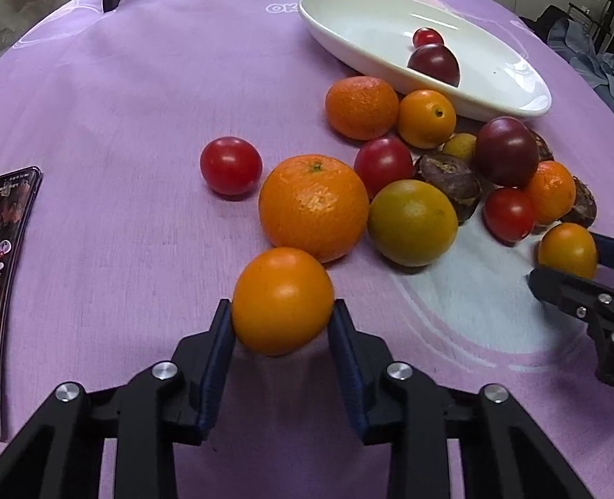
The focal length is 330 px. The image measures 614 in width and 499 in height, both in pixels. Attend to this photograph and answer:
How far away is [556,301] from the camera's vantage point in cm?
12.9

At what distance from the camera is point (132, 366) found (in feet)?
0.361

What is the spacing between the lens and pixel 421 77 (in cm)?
17.5

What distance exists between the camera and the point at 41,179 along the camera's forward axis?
0.485 ft

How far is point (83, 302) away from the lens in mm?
119

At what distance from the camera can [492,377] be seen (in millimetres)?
122

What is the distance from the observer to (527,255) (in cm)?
16.0

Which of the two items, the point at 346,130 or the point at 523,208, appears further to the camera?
the point at 346,130

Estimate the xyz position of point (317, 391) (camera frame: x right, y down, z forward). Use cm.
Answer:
(0.5, 5.4, 11.6)

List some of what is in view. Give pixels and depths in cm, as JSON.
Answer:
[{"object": "yellow-green citrus", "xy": [412, 222], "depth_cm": 12.4}, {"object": "purple tablecloth", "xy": [125, 102], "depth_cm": 18.7}, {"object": "small orange kumquat", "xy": [282, 300], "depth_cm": 10.0}, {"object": "mandarin", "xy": [314, 206], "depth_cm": 11.7}]

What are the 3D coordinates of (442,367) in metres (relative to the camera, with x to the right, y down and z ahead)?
(0.057, 0.050, 0.124)

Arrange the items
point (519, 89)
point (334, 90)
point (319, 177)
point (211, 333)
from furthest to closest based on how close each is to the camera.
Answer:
1. point (519, 89)
2. point (334, 90)
3. point (319, 177)
4. point (211, 333)

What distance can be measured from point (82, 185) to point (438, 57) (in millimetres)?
242

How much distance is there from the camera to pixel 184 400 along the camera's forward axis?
0.070m

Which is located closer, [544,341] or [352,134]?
[544,341]

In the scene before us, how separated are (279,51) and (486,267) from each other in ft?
0.750

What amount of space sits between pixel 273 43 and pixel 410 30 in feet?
0.563

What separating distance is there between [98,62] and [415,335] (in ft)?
1.042
